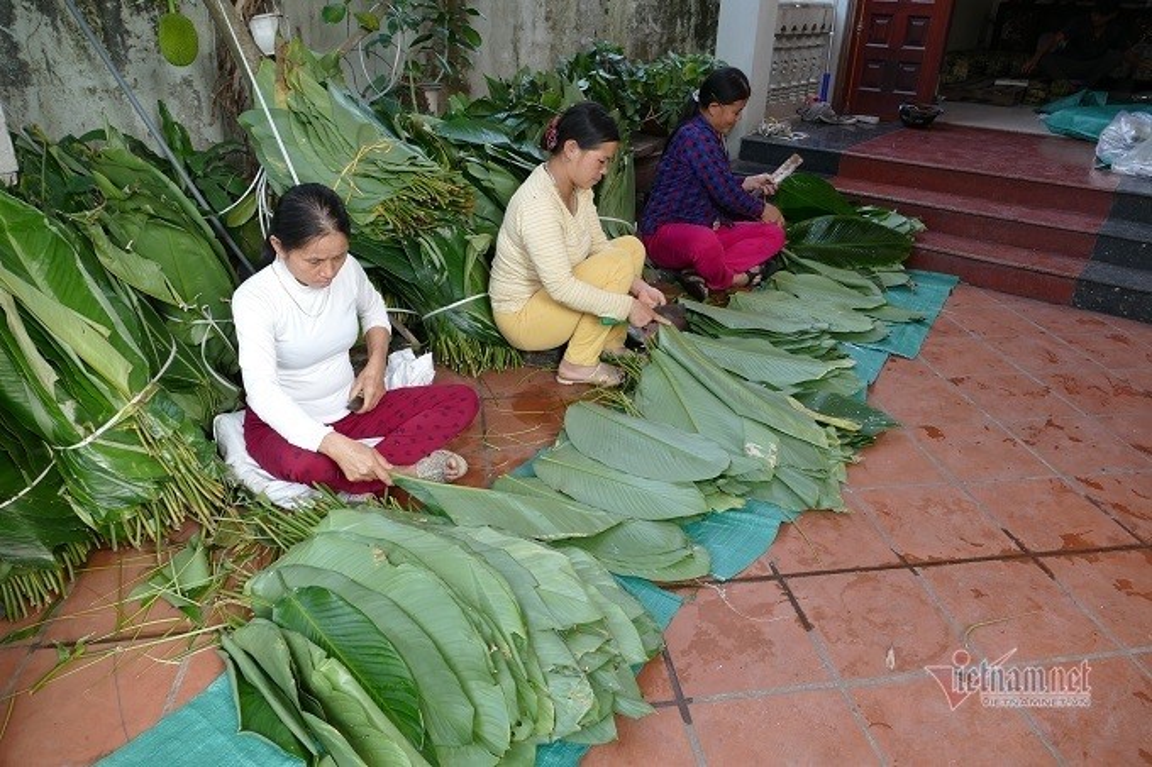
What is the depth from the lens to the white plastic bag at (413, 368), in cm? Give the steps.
Opposite edges: (385, 371), (435, 371)
Actual span parallel to the image plane: about 16.1 cm
Span in pixels = 435 - 385 = 50 px
Focal length: about 760 px
Distance from the camera = focal length * actual span / span in pixels = 760 * 16.1 / 50 = 244.7 cm
